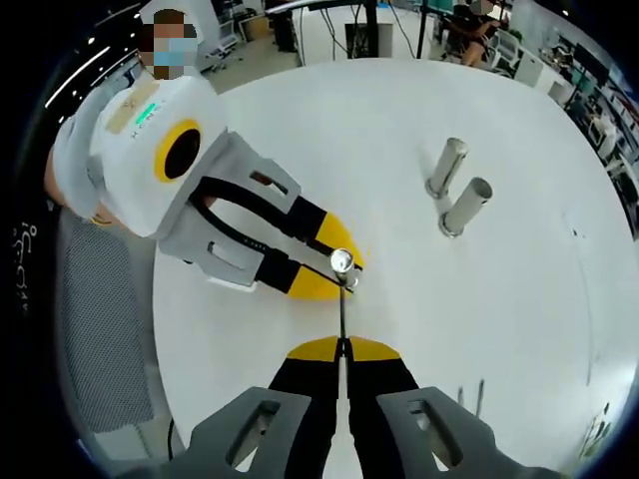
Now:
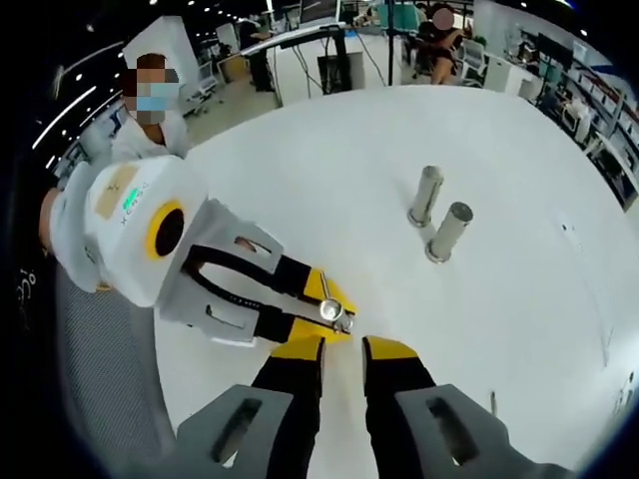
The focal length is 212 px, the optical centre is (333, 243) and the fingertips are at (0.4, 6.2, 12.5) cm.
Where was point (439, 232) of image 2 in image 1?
[455, 205]
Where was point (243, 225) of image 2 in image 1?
[261, 160]
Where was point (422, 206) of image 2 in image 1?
[441, 177]
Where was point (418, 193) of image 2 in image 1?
[439, 164]
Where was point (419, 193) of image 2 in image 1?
[440, 164]
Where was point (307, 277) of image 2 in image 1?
[320, 222]
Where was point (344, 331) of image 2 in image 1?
[348, 289]
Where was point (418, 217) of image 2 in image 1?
[436, 187]
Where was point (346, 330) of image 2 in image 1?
[350, 288]
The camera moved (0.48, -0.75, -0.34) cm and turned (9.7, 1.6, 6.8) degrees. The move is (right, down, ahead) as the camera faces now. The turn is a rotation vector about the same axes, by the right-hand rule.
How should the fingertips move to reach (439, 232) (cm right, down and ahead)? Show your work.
Match in image 1: (455, 205)
Lens distortion: too large to triangulate
Depth ≈ 16.1 cm
Right of the camera ≈ 8.8 cm
Down from the camera ≈ -0.9 cm
From the fingertips = (right, down, depth) − fingertips = (8.8, -0.9, 16.1) − (0.4, 6.2, 12.5) = (8.4, -7.1, 3.6) cm
If I closed now, would that point be between the fingertips? no
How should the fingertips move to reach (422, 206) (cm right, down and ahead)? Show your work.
Match in image 1: (441, 177)
Lens distortion: too large to triangulate
Depth ≈ 18.2 cm
Right of the camera ≈ 8.3 cm
Down from the camera ≈ -3.5 cm
From the fingertips = (right, down, depth) − fingertips = (8.3, -3.5, 18.2) − (0.4, 6.2, 12.5) = (7.9, -9.7, 5.7) cm
If I closed now, would that point be between the fingertips? no
